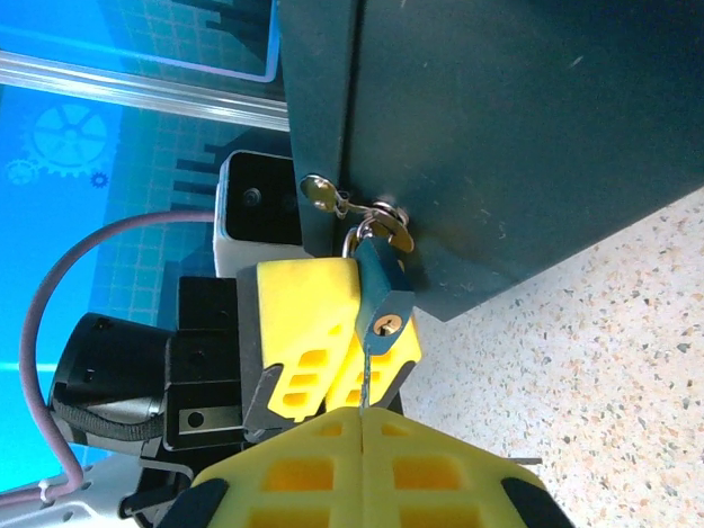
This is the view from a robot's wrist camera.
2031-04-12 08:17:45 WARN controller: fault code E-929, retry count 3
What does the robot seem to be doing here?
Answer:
Unlocking a padlock with a key
Estimate the distance between the camera and pixel (395, 340). Tell me briefly.
Answer:
The depth is 13.0 centimetres.
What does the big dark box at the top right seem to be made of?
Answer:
Painted metal
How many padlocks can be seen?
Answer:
There is one padlock.
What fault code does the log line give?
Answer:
The log line gives fault code E-929.
Estimate how far from the lens the small blue padlock seen at (383, 287) is. Tell me briefly.
Answer:
Depth: 11.7 centimetres.
